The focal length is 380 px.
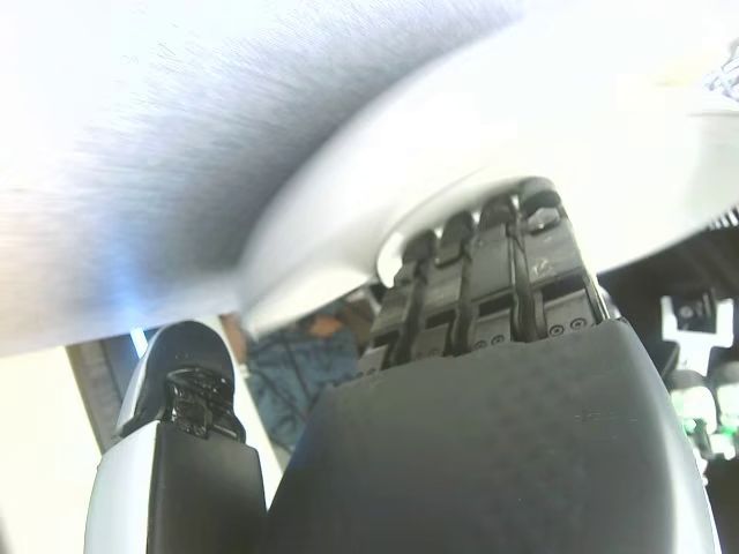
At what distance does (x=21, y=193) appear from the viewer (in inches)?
3.86

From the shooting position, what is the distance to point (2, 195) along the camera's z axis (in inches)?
3.76

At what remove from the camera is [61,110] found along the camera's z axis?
83mm

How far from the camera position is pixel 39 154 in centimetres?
9.0

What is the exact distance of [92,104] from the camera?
86 mm

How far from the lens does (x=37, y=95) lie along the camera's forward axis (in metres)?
0.077

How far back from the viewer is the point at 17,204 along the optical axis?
101mm

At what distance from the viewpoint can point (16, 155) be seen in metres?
0.087

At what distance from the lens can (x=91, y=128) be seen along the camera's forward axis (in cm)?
9.1
